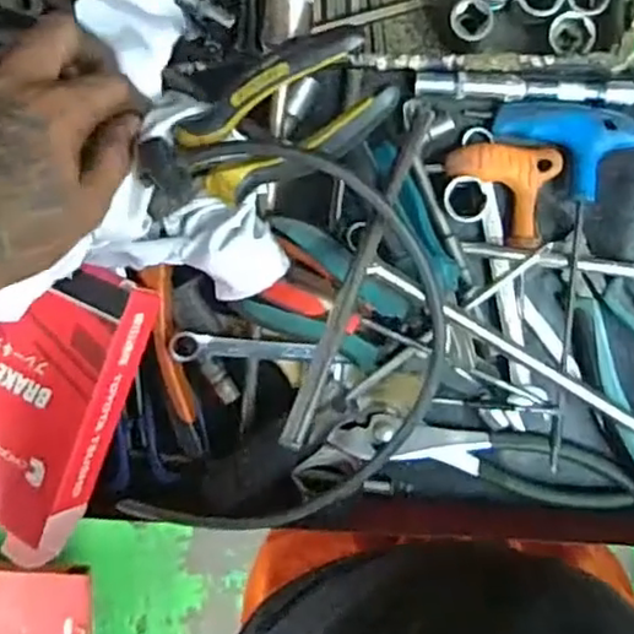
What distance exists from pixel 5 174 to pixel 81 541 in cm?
132.4

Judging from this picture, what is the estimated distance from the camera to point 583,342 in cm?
44.6

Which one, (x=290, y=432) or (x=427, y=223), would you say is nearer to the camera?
(x=290, y=432)

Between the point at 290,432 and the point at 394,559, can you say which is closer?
the point at 290,432

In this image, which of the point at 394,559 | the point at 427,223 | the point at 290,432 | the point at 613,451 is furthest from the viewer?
the point at 394,559

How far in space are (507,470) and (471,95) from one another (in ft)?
0.75

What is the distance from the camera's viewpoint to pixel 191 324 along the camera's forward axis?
440mm

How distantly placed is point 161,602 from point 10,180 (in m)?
1.36

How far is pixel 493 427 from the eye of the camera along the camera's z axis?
45.8 centimetres

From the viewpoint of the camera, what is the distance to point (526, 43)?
419 millimetres

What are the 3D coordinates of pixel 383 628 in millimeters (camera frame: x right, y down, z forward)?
(45, 204, 522)

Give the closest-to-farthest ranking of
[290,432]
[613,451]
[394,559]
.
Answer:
[290,432]
[613,451]
[394,559]

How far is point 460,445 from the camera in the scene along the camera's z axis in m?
0.46

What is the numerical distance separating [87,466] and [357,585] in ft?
0.71

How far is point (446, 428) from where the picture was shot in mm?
459

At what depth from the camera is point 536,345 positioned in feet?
1.50

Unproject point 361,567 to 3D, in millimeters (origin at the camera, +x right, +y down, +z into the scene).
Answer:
(31, 169, 535)

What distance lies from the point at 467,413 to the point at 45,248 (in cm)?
26.1

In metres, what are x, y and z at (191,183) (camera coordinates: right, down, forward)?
(-0.064, -0.069, 0.376)

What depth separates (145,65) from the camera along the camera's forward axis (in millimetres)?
376

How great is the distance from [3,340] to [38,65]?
0.16 m

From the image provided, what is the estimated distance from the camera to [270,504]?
441 millimetres
